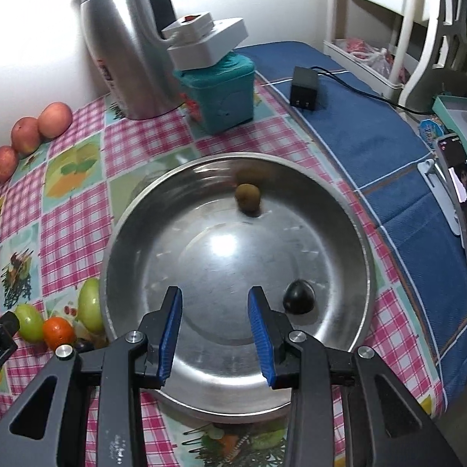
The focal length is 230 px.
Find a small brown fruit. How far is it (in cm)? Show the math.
Pixel: (247, 194)
Endpoints: (247, 183), (247, 212)
Span in the image = 212 - 183 = 29 px
Actual span ≈ 2.8 cm
Distance from the camera = focal length × actual span / span in the image = 230 × 2.8 / 29 = 22.2 cm
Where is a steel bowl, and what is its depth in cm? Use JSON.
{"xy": [183, 233], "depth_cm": 23.1}
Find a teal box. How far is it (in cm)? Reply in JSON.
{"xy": [217, 94], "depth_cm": 21.9}
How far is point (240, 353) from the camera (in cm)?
17.9
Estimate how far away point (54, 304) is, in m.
0.222
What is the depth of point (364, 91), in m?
0.285
